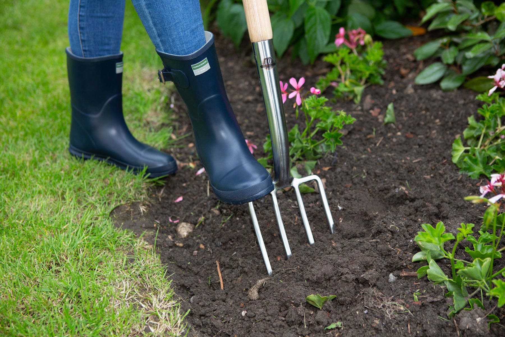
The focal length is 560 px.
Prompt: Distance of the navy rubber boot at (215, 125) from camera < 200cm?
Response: Yes.

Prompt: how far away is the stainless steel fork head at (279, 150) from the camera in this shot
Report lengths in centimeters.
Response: 92.3cm.

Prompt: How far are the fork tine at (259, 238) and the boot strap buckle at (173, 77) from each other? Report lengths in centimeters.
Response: 30.2cm.

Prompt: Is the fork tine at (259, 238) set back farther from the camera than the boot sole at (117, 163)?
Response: No.

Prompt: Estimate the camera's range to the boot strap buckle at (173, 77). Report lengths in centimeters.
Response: 92.8cm.

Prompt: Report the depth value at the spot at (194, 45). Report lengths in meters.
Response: 0.893m.

